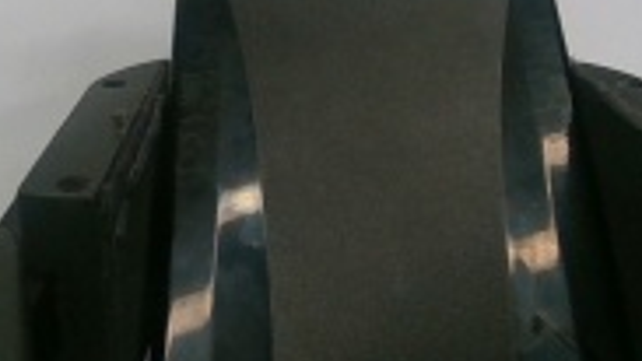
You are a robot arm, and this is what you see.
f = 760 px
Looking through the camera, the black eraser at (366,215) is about 3.3 in away.
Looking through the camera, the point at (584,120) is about 3.7 in away.
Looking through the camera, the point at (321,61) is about 3.6 in away.
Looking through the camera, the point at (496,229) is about 3.3 in away.
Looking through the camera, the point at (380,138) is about 3.5 in away.
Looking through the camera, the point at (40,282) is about 2.8 in away.
